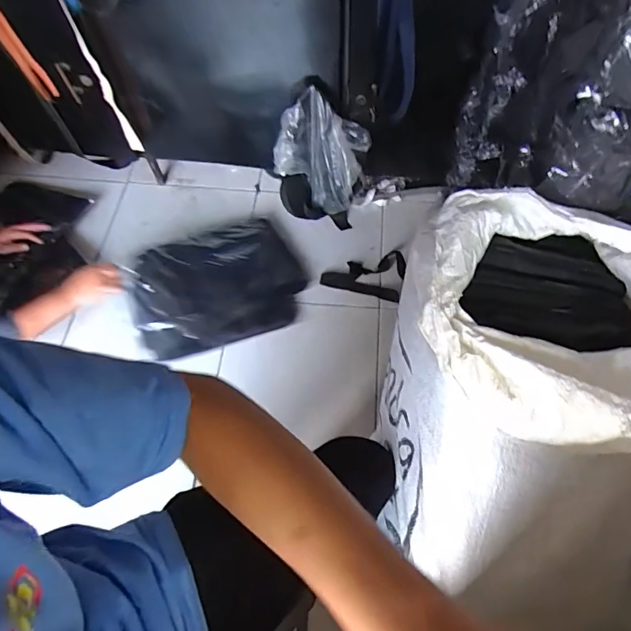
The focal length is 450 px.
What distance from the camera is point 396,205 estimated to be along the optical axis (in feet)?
4.620

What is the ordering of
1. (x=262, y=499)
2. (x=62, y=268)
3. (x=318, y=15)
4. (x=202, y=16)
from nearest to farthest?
1. (x=262, y=499)
2. (x=318, y=15)
3. (x=202, y=16)
4. (x=62, y=268)

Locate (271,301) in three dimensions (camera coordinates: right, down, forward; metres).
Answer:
(-0.109, -0.038, 1.254)

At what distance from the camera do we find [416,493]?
1.871 ft

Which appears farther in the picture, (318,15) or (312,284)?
(312,284)

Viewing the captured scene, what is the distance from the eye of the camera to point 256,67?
1.409 metres

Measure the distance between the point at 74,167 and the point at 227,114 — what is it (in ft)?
1.633

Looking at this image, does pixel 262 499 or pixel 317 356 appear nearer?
pixel 262 499

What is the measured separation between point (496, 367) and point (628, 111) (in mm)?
340

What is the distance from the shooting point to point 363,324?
4.065 ft

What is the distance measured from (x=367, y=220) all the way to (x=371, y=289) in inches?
10.05

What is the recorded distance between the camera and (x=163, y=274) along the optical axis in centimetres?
119.8

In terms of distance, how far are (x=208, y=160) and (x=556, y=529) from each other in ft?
4.262

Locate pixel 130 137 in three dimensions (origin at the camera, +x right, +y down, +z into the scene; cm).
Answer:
(-49.2, -48.7, 131.0)

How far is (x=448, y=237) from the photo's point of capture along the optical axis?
0.526m

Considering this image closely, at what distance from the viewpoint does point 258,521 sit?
12.00 inches

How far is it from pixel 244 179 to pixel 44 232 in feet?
1.808

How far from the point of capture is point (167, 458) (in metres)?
0.318

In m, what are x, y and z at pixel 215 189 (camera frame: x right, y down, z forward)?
(-0.305, -0.401, 1.489)

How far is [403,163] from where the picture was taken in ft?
4.485

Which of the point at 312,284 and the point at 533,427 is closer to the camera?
the point at 533,427

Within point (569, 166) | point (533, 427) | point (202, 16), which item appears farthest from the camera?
point (202, 16)

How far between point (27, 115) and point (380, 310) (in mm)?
1067
